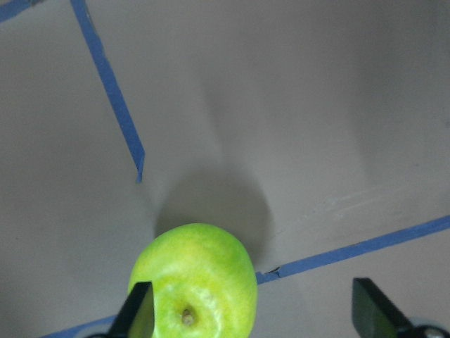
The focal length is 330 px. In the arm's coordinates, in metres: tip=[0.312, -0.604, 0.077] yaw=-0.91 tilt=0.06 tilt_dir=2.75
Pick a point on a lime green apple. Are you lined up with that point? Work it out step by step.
Lime green apple: at (197, 265)
Spot straight below the gripper: (249, 251)
Gap right in the picture ≈ -0.029 m
Gap up in the picture ≈ 0.000 m
Picture right, in the arm's axes = (cos(yaw), sin(yaw)) = (cos(-0.91), sin(-0.91)) = (0.614, -0.790)
Picture up, in the arm's axes = (-sin(yaw), cos(yaw)) = (0.790, 0.614)
Move = gap right * picture right + gap up * picture up = -0.029 * (0.614, -0.790) + 0.000 * (0.790, 0.614) = (-0.018, 0.023) m
Target = tip + move = (0.312, -0.604) + (-0.018, 0.023) = (0.294, -0.581) m
Length of the move = sqrt((-0.018)^2 + 0.023^2) = 0.029 m
Lined up (within 0.02 m)? 0.029 >= 0.02, so no
